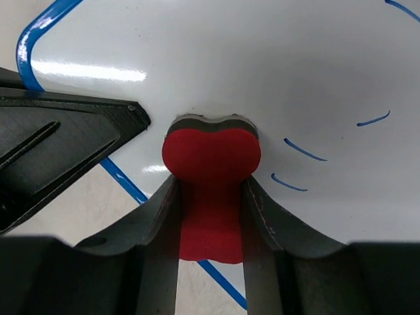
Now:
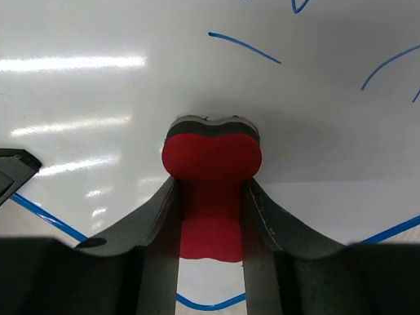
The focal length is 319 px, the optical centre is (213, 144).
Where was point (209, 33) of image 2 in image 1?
[384, 1]
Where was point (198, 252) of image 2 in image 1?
moved
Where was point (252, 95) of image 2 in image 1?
[402, 74]
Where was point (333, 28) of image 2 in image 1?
out of view
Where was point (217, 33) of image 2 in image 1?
[392, 2]
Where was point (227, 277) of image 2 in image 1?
hidden
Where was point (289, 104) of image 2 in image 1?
out of view
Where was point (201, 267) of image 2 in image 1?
hidden
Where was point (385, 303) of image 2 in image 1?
on the gripper
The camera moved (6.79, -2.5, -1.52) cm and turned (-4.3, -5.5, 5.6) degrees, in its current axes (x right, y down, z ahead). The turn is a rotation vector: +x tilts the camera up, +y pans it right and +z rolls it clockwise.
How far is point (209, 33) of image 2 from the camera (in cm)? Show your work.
In image 1: (384, 1)
Lens distortion: small
Without the rotation = (384, 1) rotated by (4.3, 5.5, -5.6) degrees = (416, -58)
Parallax in x = 416 - 209 = 207 px
Pixels from centre = 416 - 213 = 203 px
Depth = (focal length · move right - pixels from centre · move ahead) / parallax = (319 · 6.79 - 203 · (-1.52)) / 207 = (2166.01 - (-308.56)) / 207 = 2474.57 / 207 = 12.0 cm
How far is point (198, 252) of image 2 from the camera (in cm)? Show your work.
In image 1: it moved, so can't triangulate
Estimated depth ≈ 15.2 cm
